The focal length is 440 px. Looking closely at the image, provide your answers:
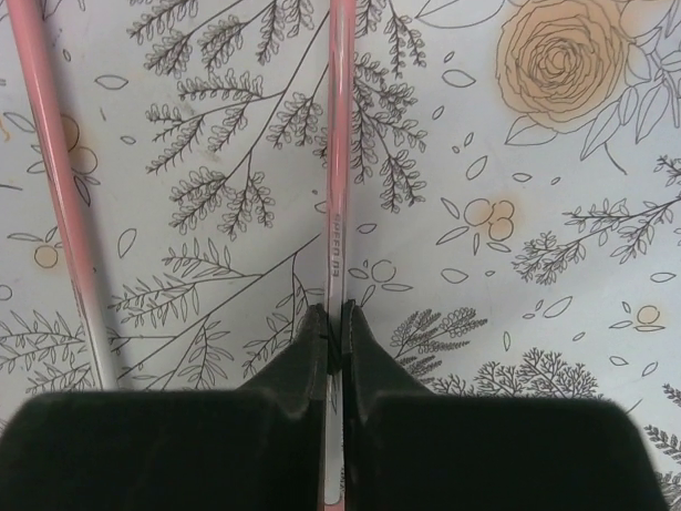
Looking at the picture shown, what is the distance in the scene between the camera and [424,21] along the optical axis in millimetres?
129

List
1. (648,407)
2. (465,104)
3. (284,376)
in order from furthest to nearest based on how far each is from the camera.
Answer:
(648,407)
(465,104)
(284,376)

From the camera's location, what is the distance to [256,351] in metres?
0.157

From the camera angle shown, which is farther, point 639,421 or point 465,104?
point 639,421

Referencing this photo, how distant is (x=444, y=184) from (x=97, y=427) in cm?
12.5

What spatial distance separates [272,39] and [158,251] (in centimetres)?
7.8

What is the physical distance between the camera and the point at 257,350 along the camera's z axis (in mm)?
157

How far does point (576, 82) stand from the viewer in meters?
0.132

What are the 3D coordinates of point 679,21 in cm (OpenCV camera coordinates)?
(9.9, -6.9, 12.7)

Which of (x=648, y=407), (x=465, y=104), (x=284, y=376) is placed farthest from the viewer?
(x=648, y=407)

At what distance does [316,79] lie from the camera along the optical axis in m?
0.133

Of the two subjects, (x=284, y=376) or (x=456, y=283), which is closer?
(x=284, y=376)

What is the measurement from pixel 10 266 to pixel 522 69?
181 millimetres

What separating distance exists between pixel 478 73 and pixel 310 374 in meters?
0.102

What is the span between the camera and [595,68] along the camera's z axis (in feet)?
0.429

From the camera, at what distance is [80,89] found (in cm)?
13.5

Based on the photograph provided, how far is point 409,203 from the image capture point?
0.142 m

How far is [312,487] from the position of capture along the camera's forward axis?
0.209 ft

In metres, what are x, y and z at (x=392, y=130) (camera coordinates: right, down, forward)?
(0.016, -0.039, 0.136)

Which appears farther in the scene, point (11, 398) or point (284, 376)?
point (11, 398)

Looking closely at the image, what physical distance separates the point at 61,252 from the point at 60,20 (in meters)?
0.073

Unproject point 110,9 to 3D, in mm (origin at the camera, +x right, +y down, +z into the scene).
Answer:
(-69, -73, 129)

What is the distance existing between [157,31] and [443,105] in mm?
89
